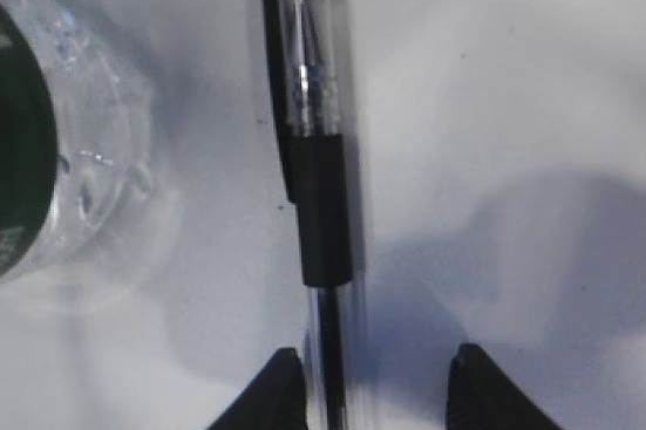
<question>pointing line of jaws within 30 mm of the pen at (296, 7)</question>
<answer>no</answer>
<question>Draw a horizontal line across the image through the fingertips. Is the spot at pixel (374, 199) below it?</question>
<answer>no</answer>
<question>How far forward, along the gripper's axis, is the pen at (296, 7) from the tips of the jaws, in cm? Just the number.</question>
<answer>1.7</answer>
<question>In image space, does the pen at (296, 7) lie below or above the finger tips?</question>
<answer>above</answer>
